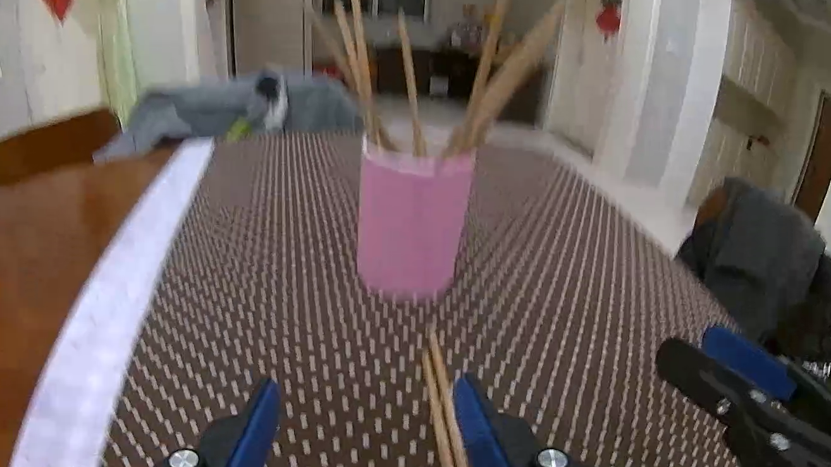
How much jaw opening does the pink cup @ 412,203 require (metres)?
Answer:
Around 0.07 metres, I'd say.
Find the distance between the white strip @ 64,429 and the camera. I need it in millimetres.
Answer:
Somewhere near 178 millimetres.
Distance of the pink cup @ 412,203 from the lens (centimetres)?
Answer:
The pink cup @ 412,203 sits about 24 centimetres away.
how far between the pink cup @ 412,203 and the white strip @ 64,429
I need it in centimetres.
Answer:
Roughly 27 centimetres.
